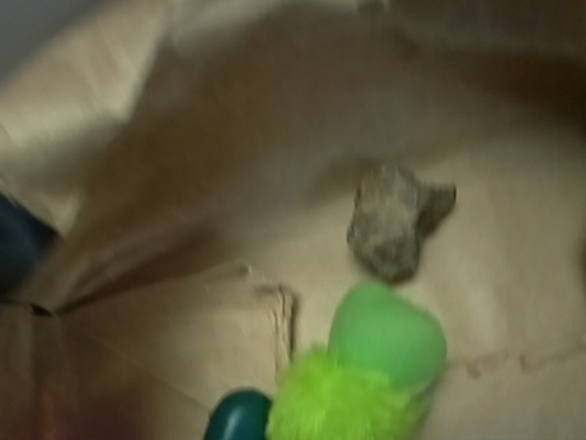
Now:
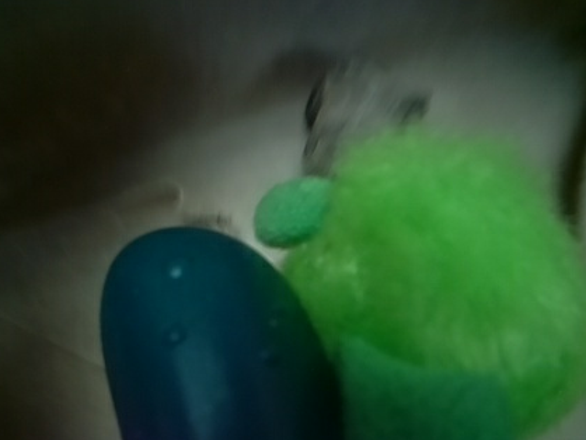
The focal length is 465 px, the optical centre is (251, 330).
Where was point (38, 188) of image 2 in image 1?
[153, 262]
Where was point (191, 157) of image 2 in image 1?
[265, 240]
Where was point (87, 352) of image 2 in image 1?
[178, 385]
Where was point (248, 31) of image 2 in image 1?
[307, 148]
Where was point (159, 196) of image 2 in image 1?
[236, 270]
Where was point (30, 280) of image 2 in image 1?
[142, 329]
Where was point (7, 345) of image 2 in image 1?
[121, 376]
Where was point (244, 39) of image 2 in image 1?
[304, 155]
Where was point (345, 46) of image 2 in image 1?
[387, 154]
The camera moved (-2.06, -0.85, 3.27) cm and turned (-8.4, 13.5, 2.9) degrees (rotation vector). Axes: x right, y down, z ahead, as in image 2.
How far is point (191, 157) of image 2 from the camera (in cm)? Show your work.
Same point in image 1: (265, 240)
Lens distortion: small
With the camera's turn undone = (265, 240) rotated by (8.4, -13.5, -2.9) degrees = (145, 166)
Shift in x = 145 − 191 = -46 px
Pixels from centre = 145 − 251 = -106 px
Depth = (focal length × move right − pixels from centre × move ahead) ÷ shift = (465 × (-2.06) − (-106) × 3.27) ÷ (-46) = (-957.9 − (-346.62)) ÷ (-46) = -611.28 ÷ (-46) = 13.3 cm
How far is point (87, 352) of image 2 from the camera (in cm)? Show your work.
Same point in image 1: (178, 385)
Lens distortion: small
With the camera's turn undone = (178, 385) rotated by (8.4, -13.5, -2.9) degrees = (61, 324)
Shift in y = 324 − 352 = -28 px
Pixels from centre = 324 − 330 = -6 px
Depth = (focal length × move down − pixels from centre × move ahead) ÷ shift = (465 × (-0.85) − (-6) × 3.27) ÷ (-28) = (-395.25 − (-19.62)) ÷ (-28) = -375.63 ÷ (-28) = 13.4 cm
